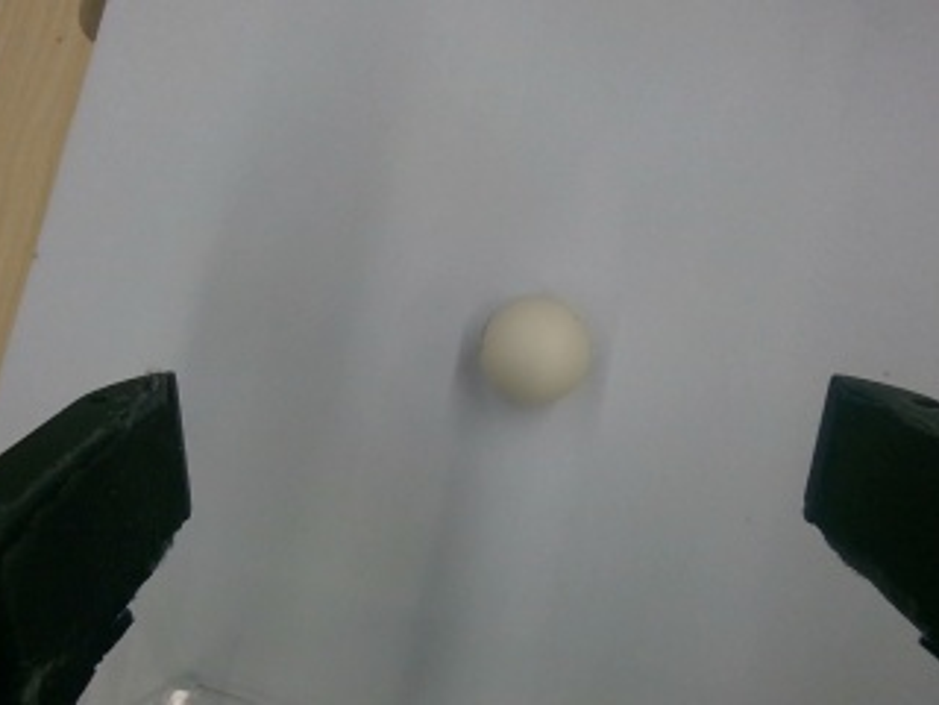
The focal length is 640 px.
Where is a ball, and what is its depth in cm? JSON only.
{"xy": [535, 351], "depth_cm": 21.9}
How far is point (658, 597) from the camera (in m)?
0.234
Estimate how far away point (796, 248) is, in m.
0.245
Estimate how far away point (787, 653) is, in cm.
22.4
